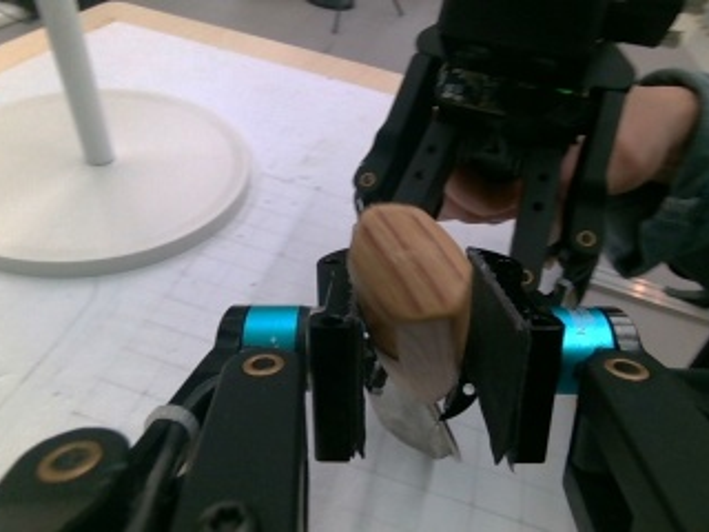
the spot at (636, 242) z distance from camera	26.7 cm.
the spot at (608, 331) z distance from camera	7.7 cm.
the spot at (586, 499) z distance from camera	6.9 cm.
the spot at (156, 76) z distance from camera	45.9 cm.
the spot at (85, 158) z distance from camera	33.1 cm.
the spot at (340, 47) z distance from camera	207.4 cm.
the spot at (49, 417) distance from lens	22.2 cm.
